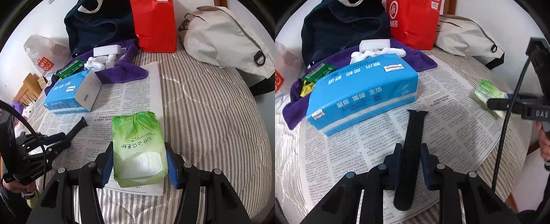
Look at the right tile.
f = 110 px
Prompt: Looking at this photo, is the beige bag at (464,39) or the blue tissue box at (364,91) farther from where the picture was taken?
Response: The beige bag

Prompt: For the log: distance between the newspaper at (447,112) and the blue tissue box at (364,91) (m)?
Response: 0.122 m

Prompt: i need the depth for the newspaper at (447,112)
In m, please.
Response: 0.160 m

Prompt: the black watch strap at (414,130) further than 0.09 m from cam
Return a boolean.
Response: True

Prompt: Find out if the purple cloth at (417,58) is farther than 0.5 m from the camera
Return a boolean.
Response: False

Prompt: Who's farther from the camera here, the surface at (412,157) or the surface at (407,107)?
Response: The surface at (407,107)

